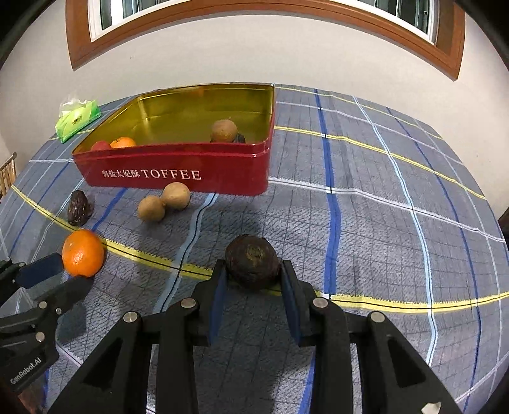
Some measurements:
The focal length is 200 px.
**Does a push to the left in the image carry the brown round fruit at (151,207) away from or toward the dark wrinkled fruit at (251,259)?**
away from

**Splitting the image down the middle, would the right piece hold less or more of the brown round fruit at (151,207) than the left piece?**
less

